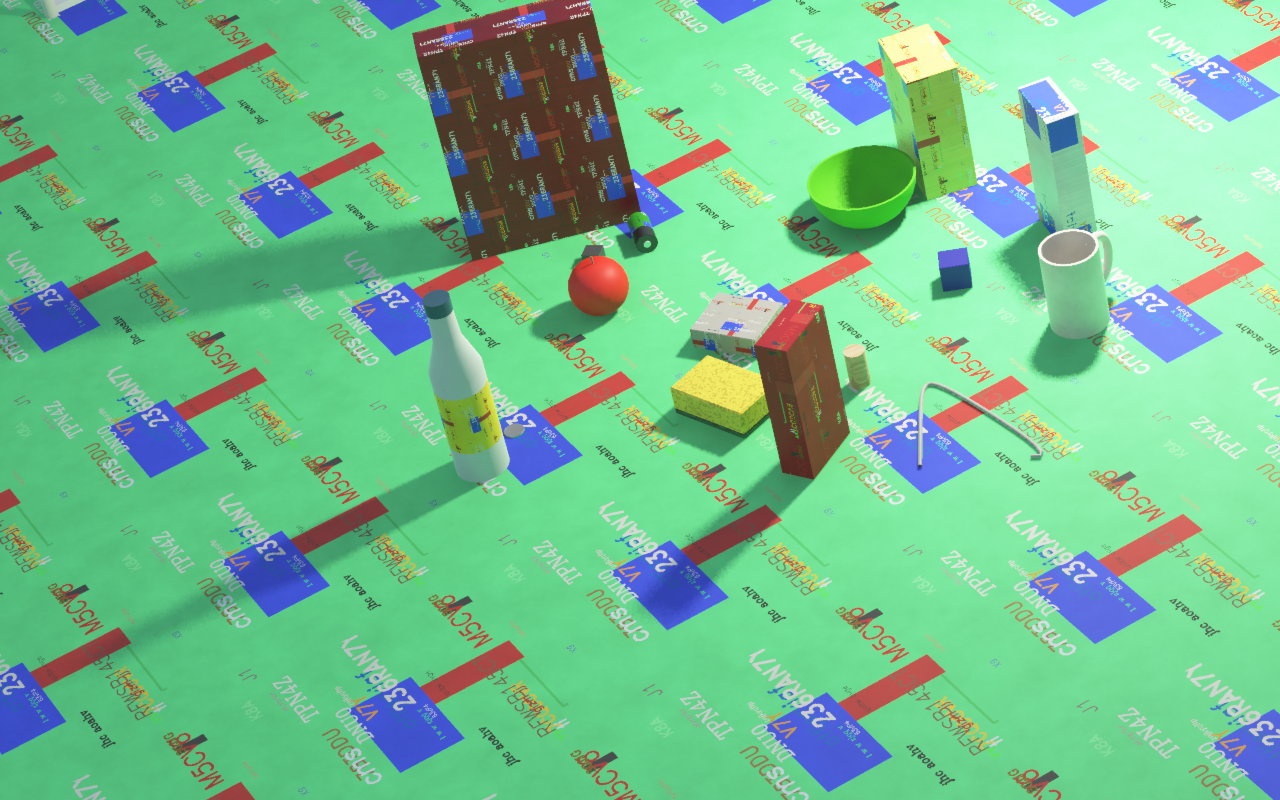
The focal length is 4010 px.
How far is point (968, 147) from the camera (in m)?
4.607
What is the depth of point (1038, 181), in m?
4.507
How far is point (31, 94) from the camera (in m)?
5.212
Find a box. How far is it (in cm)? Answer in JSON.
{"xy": [928, 110], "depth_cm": 456.4}
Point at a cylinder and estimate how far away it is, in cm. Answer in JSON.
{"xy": [857, 366], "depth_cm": 436.2}
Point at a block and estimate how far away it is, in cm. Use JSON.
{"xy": [955, 269], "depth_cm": 447.1}
